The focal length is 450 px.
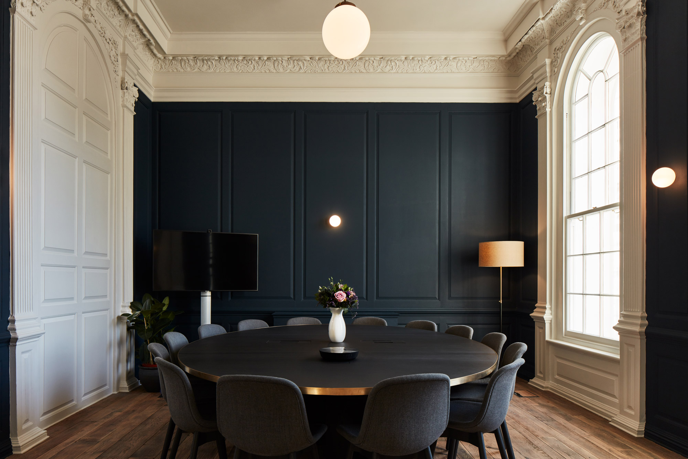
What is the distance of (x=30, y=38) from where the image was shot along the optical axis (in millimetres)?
3496

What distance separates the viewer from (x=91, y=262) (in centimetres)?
448

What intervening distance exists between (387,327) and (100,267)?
9.78 ft

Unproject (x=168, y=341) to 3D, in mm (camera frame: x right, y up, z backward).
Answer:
(-1258, -803, -3258)

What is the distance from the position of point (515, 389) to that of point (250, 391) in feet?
12.7

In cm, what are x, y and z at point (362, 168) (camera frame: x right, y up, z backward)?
(24, 80, -604)

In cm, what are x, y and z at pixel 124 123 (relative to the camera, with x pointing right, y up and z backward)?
(-248, 120, -512)

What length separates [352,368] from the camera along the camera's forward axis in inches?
96.0

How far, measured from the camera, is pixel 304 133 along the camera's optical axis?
19.9 ft

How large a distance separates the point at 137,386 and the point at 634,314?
4987 millimetres

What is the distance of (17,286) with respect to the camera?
332cm

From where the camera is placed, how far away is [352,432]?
2.22 m

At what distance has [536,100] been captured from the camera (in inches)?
213

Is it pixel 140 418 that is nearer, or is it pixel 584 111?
pixel 140 418

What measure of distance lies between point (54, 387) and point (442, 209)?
4.61m

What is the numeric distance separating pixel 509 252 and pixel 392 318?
1.62 meters

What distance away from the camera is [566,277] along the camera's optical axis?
4.95 metres

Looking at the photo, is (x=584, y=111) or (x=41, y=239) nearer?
(x=41, y=239)

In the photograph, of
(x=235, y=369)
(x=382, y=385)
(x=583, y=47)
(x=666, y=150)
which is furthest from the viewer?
(x=583, y=47)

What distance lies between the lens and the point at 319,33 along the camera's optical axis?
5.88 m

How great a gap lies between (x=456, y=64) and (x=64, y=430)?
5.84 metres

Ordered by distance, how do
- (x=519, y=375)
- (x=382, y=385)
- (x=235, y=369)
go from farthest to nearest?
(x=519, y=375)
(x=235, y=369)
(x=382, y=385)

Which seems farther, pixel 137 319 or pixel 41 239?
pixel 137 319
